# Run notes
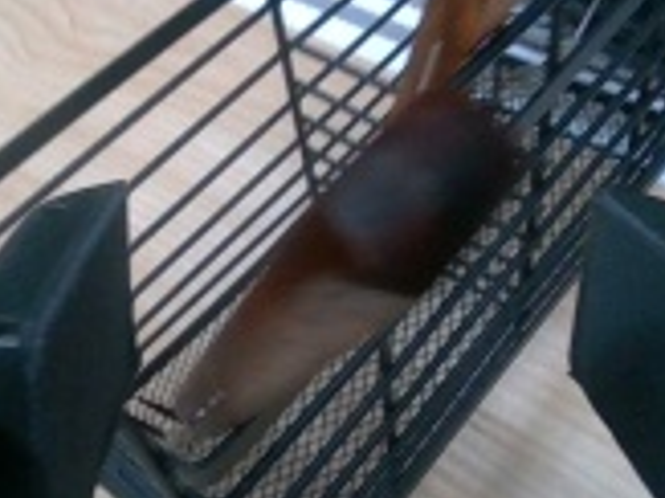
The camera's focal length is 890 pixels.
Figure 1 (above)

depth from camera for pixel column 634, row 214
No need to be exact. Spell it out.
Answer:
ten centimetres
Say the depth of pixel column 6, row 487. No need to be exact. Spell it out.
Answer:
seven centimetres
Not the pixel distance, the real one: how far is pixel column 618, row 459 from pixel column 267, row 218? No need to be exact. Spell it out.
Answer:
fourteen centimetres
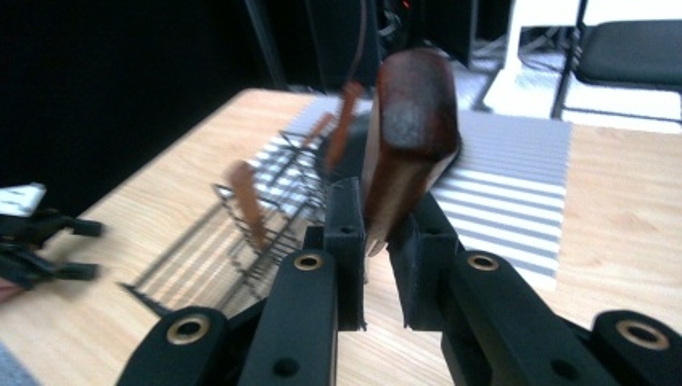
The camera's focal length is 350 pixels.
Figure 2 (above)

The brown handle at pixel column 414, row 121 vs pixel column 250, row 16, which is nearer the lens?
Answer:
the brown handle at pixel column 414, row 121
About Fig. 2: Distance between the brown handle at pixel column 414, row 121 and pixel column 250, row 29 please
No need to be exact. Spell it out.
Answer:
one hundred twenty-eight centimetres
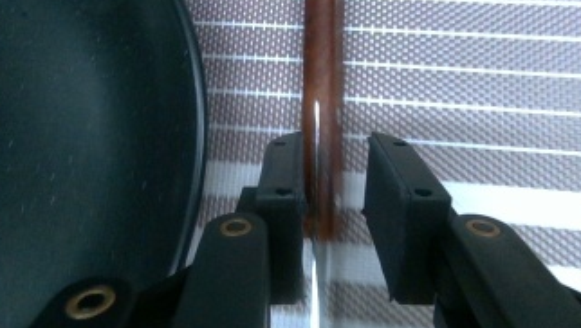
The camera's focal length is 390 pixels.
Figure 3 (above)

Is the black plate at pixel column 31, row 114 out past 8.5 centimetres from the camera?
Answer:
yes
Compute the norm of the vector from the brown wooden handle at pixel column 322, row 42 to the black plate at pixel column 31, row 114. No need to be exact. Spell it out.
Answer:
ten centimetres
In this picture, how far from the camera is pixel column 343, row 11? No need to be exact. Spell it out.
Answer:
fourteen centimetres
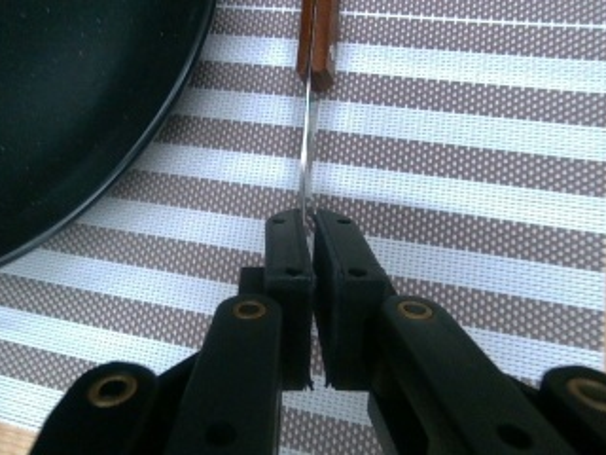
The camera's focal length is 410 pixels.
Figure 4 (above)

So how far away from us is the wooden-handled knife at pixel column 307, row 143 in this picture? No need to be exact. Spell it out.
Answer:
fourteen centimetres
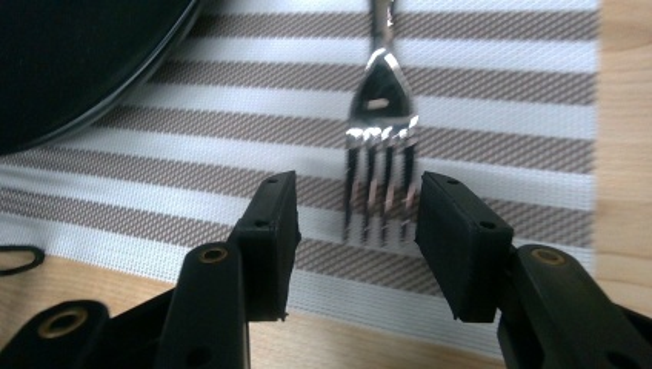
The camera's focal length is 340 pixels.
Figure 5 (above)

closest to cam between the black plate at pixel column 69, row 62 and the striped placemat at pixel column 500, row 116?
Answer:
the striped placemat
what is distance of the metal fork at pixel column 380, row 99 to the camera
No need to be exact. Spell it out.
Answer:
twelve centimetres
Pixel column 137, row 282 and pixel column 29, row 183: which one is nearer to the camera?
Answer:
pixel column 137, row 282
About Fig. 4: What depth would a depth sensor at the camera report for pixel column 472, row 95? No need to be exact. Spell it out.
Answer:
fourteen centimetres
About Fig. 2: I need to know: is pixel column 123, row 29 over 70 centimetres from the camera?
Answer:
yes
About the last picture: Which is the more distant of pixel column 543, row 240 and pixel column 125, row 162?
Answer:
pixel column 125, row 162
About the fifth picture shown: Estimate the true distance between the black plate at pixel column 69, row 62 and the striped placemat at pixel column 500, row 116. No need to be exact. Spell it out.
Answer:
eighteen centimetres
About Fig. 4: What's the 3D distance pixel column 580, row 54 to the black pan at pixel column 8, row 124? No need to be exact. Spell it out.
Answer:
twenty centimetres
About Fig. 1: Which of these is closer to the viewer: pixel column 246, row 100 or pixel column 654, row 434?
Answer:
pixel column 654, row 434
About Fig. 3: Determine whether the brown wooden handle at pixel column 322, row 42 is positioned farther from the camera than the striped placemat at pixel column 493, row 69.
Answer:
no
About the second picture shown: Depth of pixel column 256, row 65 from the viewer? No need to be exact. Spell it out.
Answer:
one hundred twenty-six centimetres
